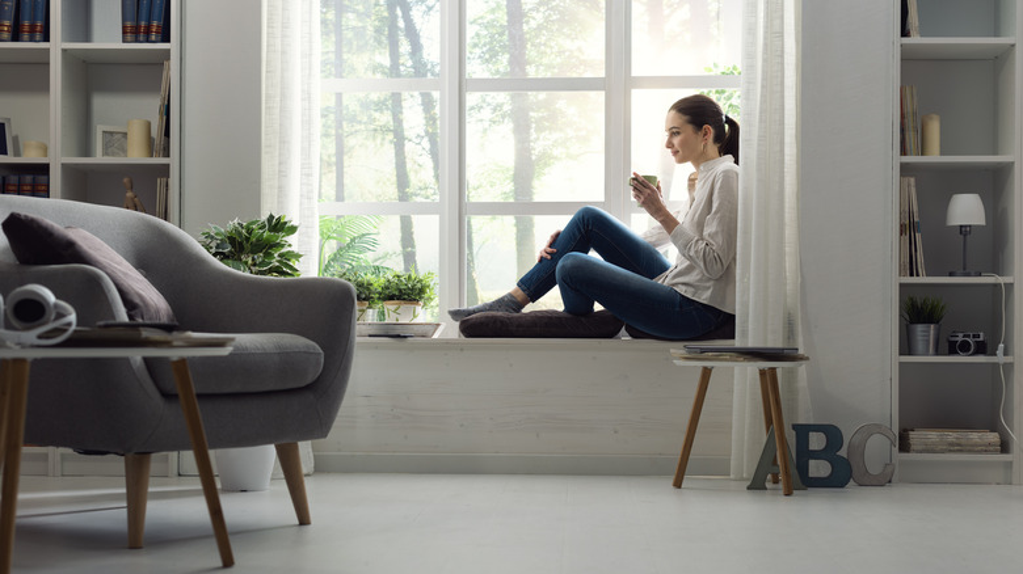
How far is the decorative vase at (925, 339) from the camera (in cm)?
360.4
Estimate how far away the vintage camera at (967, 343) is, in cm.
358.9
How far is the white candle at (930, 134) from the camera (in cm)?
368.0
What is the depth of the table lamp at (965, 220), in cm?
358.2
